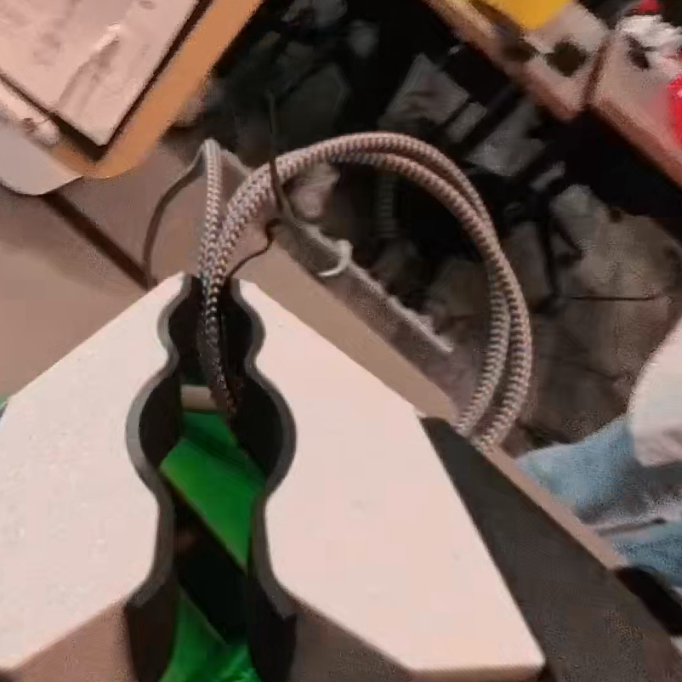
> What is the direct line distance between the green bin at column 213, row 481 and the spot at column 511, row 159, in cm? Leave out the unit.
282.9
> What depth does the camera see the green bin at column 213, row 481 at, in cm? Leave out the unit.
52.8
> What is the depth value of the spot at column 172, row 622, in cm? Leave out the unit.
7.5
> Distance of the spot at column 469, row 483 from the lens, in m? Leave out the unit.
0.089
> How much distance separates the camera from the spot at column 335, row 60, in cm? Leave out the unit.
240.8
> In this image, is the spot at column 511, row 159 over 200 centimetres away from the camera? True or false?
true
